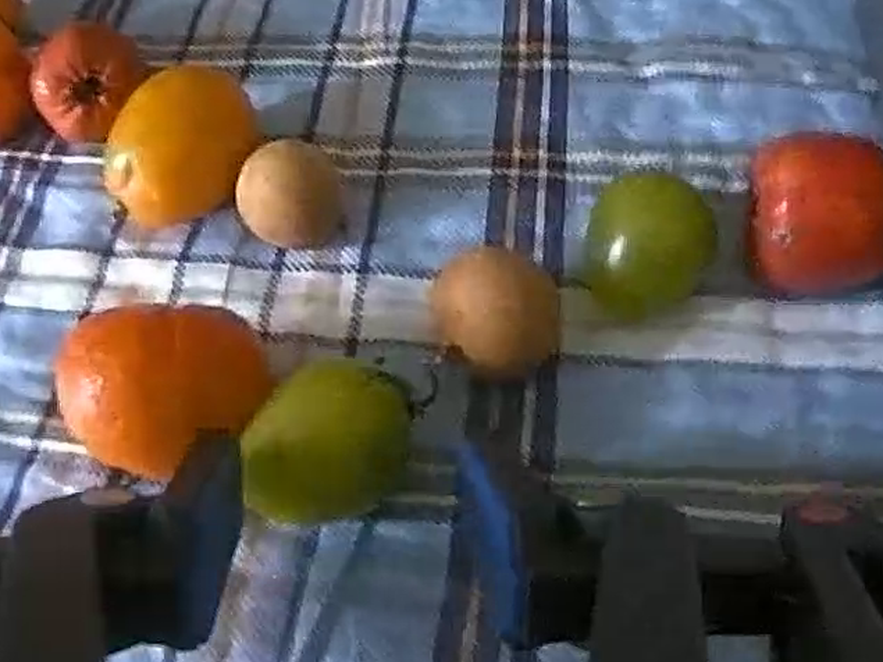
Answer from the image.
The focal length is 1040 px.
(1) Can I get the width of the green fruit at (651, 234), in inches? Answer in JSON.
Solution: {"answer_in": 1.0}
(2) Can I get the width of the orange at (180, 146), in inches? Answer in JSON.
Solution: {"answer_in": 1.2}
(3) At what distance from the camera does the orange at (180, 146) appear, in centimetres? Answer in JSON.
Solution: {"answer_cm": 22.4}
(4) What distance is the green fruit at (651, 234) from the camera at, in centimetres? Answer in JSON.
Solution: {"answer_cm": 19.0}
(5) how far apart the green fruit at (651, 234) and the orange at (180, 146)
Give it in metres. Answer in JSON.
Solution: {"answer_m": 0.101}
